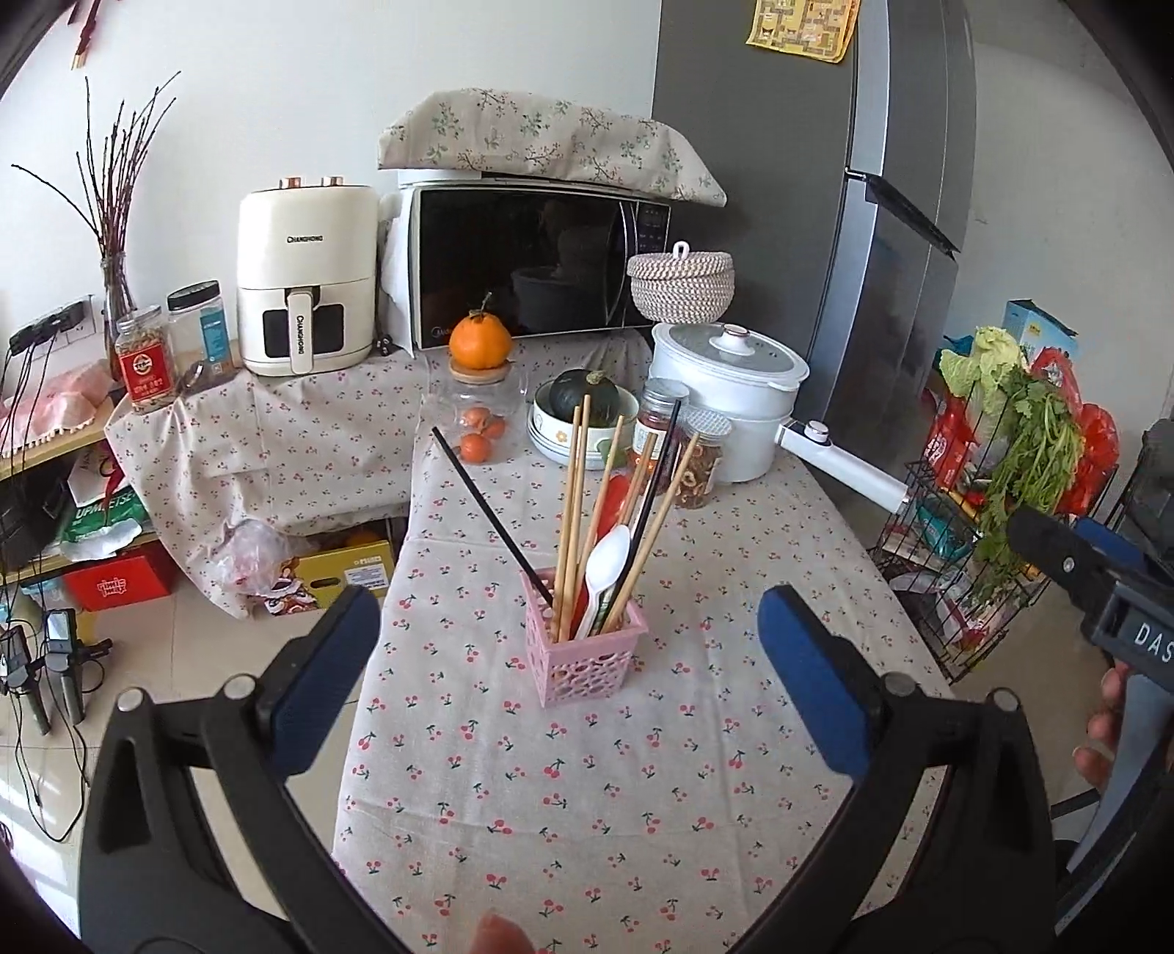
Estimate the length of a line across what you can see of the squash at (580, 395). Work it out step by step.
Actual span ≈ 10.1 cm
Endpoints: (550, 389), (621, 404)
Apparent span = √((621 - 550)² + (404 - 389)²) = 73 px
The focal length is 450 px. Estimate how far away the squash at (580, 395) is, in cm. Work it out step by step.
Depth = focal length × actual span / apparent span = 450 × 10.1 / 73 = 62.3 cm
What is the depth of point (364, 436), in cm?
67.7
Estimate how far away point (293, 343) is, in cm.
51.6
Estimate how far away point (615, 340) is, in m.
0.86
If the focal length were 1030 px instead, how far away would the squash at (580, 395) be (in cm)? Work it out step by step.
Depth = focal length × actual span / apparent span = 1030 × 10.1 / 73 = 142.5 cm
